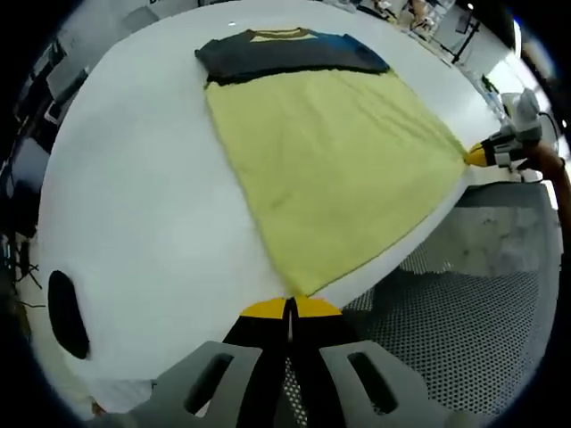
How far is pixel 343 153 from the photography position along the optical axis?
174 millimetres

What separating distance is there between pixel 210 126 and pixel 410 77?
1.489 feet

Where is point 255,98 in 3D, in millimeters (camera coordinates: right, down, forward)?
(-38, -129, 181)

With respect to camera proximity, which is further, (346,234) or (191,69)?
(191,69)

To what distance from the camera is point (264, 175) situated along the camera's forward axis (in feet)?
0.512

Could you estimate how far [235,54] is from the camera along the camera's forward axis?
200 millimetres

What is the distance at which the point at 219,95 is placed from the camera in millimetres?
177

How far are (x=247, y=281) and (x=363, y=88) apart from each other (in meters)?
0.286

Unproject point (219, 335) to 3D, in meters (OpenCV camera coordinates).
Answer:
(-0.052, 0.092, 0.114)

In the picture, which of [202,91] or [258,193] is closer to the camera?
[258,193]

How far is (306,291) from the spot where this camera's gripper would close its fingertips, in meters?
0.020

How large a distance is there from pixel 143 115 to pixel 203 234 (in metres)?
0.187

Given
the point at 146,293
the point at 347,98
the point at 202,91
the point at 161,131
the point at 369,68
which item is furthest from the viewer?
the point at 369,68

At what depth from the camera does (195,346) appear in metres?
0.107

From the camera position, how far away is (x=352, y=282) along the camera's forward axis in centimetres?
14.1

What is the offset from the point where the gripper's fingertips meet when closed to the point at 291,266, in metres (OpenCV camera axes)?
(0.004, -0.011, 0.014)

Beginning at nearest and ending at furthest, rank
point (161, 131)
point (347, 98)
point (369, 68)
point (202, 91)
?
point (161, 131)
point (202, 91)
point (347, 98)
point (369, 68)

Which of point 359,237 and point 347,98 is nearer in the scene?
point 359,237

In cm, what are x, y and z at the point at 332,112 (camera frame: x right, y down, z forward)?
(4.9, -11.5, 19.0)

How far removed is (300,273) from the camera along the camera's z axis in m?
0.137

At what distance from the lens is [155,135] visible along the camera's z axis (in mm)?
156

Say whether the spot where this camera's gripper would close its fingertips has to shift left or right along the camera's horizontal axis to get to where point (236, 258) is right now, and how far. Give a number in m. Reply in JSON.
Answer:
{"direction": "left", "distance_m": 0.036}

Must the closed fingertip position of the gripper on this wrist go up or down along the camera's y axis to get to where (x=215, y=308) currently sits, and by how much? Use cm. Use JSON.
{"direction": "down", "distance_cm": 2.0}

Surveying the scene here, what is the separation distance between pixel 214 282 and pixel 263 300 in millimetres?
39

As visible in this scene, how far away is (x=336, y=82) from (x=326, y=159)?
0.143 metres

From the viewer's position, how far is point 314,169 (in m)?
0.163

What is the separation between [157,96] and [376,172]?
0.294 m
